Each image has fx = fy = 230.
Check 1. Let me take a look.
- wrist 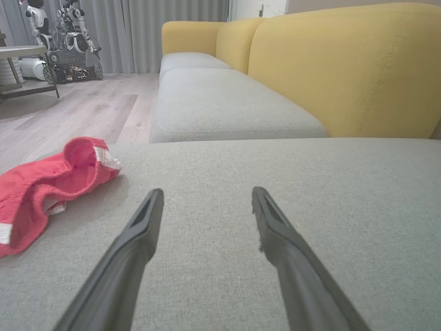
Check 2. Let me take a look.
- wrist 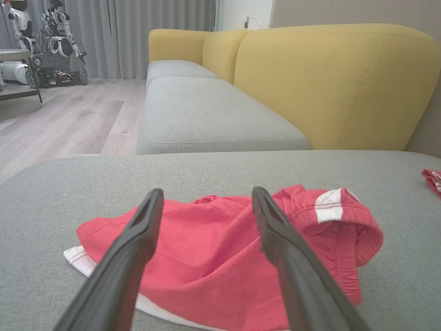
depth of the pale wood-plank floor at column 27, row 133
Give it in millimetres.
About 1399 mm
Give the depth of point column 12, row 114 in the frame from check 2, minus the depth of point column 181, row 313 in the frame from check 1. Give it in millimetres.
1505 mm
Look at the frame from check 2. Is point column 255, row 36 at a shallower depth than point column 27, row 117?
Yes
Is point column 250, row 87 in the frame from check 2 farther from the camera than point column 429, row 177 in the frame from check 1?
Yes
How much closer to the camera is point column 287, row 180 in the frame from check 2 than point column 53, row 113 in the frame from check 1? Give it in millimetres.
1300 mm
